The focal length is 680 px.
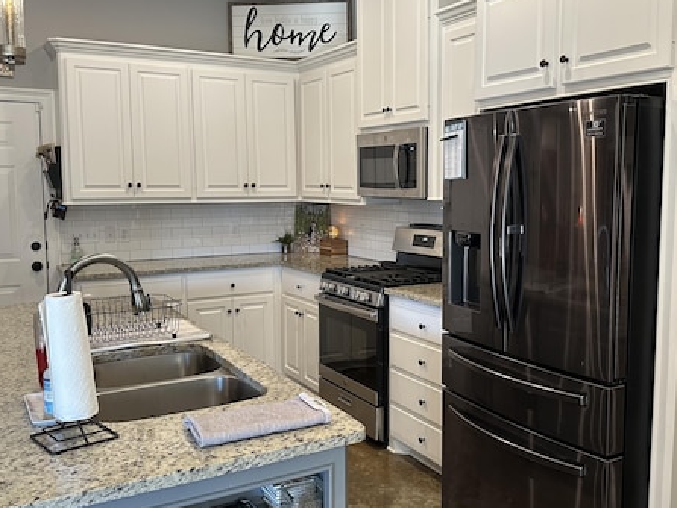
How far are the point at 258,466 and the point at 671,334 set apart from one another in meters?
1.37

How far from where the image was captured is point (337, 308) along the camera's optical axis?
401cm

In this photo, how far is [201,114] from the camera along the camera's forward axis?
15.8 feet

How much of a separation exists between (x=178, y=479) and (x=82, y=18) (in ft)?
13.6

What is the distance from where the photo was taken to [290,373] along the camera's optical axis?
488cm

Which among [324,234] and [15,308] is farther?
[324,234]

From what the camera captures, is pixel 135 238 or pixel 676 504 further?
pixel 135 238

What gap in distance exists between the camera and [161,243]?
509 centimetres

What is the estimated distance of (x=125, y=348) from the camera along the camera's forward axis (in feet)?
7.69

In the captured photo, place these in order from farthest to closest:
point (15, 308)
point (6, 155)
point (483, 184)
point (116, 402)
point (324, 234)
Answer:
point (324, 234)
point (6, 155)
point (15, 308)
point (483, 184)
point (116, 402)

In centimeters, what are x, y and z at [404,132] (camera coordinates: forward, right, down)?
(381, 37, -68)

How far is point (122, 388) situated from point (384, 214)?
2.99 m

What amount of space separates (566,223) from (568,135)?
28 cm

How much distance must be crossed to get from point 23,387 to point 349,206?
11.5ft

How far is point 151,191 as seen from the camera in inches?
185

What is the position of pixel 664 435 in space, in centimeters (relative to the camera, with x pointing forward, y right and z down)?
(211, 104, 58)

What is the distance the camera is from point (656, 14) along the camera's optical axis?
79.2 inches

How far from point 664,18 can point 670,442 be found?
4.30 ft

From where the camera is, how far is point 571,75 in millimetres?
2312

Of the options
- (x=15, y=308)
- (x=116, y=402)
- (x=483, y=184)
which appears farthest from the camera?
(x=15, y=308)

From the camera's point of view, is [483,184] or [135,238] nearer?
[483,184]

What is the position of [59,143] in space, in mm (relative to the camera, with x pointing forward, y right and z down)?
(4617, -1822, -727)

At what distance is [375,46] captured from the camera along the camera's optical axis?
13.2ft
